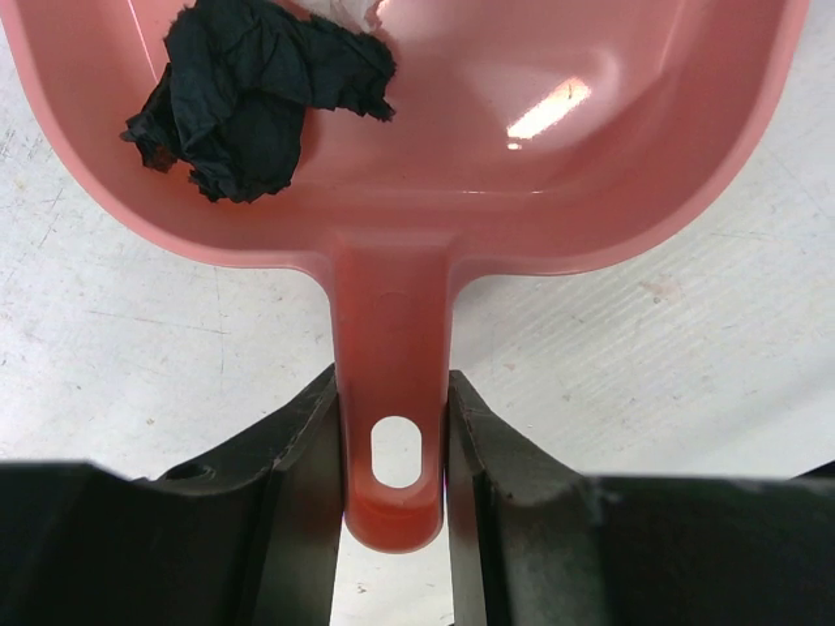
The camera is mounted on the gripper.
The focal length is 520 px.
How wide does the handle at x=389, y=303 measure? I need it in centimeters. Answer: 2.4 centimeters
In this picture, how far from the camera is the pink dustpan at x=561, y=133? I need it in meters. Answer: 0.125 meters
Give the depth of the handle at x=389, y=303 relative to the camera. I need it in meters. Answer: 0.111 meters
